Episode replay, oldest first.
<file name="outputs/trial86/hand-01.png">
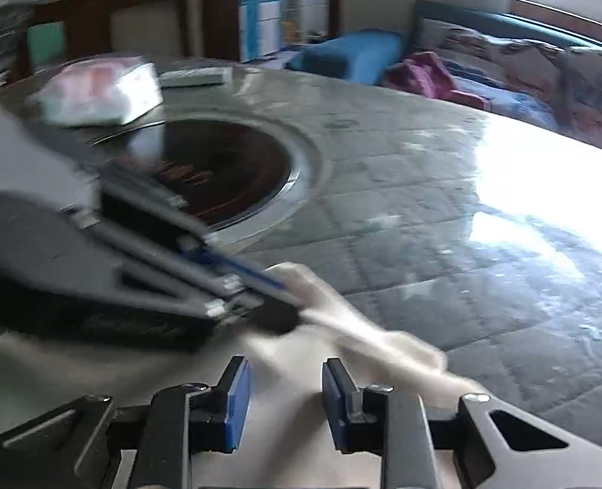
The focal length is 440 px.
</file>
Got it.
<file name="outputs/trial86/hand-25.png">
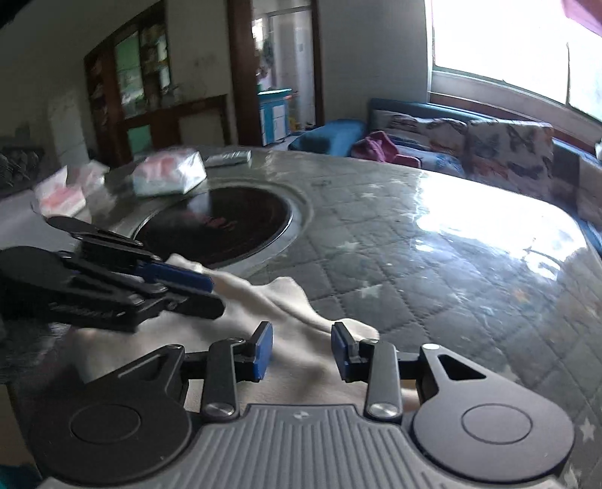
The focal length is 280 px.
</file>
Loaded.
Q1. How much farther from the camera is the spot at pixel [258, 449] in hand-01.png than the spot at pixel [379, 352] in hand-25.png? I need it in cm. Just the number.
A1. 5.5

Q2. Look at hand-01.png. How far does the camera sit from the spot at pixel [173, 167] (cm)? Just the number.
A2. 38.2

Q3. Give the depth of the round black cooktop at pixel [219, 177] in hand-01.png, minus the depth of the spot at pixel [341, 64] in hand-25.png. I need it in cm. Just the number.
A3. -125.4

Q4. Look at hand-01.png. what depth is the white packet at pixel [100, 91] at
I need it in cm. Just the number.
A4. 43.6

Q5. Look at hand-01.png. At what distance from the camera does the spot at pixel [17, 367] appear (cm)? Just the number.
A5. 18.5

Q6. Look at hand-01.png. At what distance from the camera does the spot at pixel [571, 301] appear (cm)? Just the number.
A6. 24.3

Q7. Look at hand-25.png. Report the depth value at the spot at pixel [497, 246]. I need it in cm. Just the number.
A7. 28.6

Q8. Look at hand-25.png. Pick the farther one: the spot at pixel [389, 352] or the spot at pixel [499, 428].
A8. spot at pixel [389, 352]

